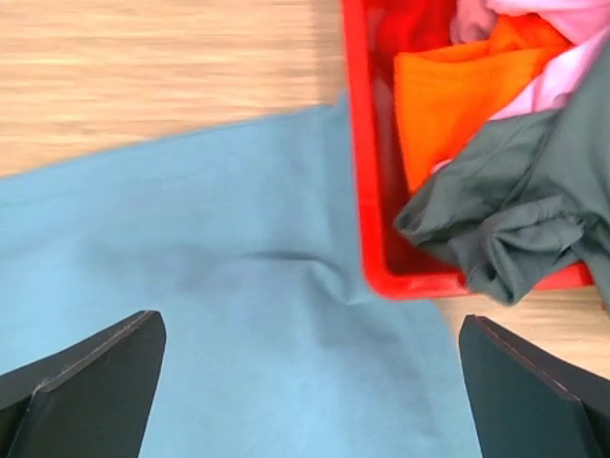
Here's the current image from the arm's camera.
The gripper backs away from the crate at (400,271) by moving to the left.
Toward the cloth at (311,457), the crate at (400,271) must move in the image in this vertical direction: down.
